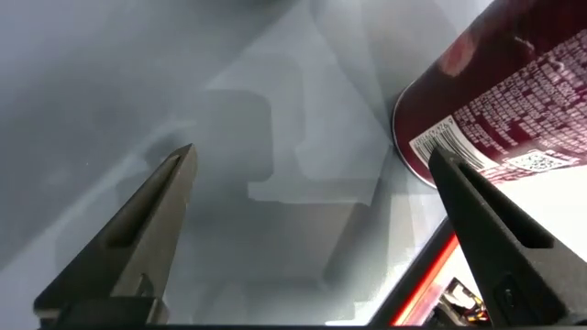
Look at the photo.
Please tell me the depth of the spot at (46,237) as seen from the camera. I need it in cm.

14.0

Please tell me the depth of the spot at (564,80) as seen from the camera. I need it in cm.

7.9

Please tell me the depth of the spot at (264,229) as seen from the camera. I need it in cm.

14.5

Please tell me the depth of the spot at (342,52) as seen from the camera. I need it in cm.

17.0

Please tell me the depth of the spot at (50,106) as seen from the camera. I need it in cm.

15.5

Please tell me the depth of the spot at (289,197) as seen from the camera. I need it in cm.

14.9

